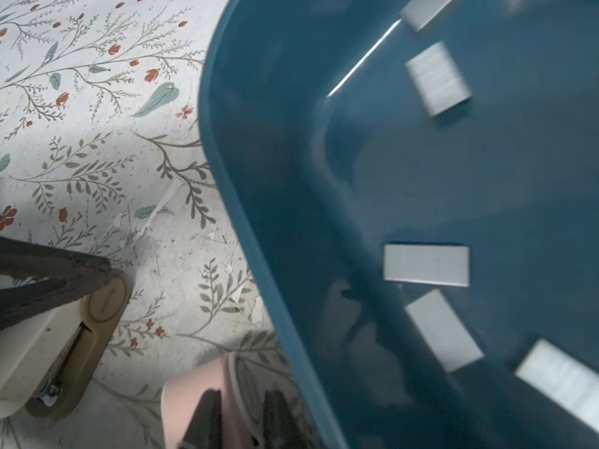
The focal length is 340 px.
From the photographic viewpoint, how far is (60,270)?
0.10 meters

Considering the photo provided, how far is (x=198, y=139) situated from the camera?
0.18m

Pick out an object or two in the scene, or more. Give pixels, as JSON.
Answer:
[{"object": "tray", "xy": [249, 159]}, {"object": "pink stapler", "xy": [192, 394]}]

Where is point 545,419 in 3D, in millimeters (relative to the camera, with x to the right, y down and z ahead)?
(64, 49, 104)

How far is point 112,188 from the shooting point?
0.18 meters

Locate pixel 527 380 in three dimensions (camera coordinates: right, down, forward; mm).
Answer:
(62, 41, 107)

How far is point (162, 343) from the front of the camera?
0.14 metres

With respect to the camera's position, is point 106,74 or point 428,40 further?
point 106,74

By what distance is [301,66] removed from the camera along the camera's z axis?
14.3cm

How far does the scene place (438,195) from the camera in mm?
130

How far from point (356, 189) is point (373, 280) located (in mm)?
36

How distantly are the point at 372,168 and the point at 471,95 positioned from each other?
41 millimetres

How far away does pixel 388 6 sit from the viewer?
0.474ft

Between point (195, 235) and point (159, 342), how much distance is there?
0.05m

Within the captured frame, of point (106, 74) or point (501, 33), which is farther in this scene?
point (106, 74)

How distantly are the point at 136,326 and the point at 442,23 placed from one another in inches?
6.87

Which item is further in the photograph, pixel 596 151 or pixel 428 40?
pixel 428 40

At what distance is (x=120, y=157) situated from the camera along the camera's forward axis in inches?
7.51
